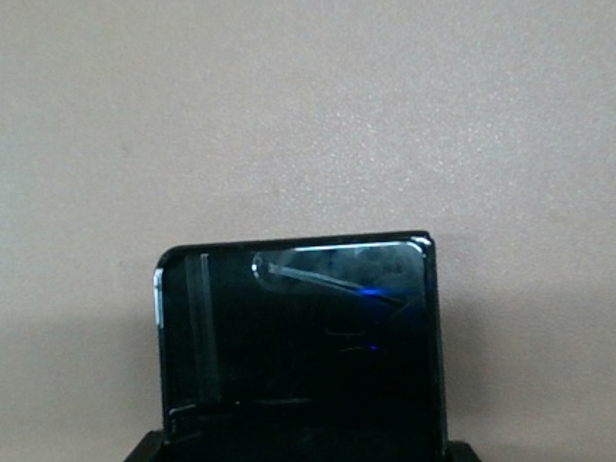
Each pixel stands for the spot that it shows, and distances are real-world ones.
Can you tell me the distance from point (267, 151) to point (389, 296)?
0.168 ft

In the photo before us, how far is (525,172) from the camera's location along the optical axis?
140 mm

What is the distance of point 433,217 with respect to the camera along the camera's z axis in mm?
142

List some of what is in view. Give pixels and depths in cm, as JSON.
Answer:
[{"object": "plain brown table", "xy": [341, 72], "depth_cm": 14.6}, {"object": "long black phone", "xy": [299, 383], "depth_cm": 13.2}]

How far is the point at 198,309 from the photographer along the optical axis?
0.136m

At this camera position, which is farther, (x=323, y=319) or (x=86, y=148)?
(x=86, y=148)

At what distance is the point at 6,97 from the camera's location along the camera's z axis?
0.157 metres

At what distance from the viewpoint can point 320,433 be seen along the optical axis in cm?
13.1

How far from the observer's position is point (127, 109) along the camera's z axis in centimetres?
15.3

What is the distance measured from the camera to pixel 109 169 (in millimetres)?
153

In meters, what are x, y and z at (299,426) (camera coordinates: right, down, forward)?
(-0.002, 0.047, 0.132)

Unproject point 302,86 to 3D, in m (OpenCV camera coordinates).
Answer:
(-0.001, -0.038, 0.147)

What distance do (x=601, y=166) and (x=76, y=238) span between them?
0.142 m

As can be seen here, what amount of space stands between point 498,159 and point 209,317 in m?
0.084

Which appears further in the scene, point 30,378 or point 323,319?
point 30,378

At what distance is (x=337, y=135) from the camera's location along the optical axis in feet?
0.478

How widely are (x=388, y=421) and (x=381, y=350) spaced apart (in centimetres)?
1.7
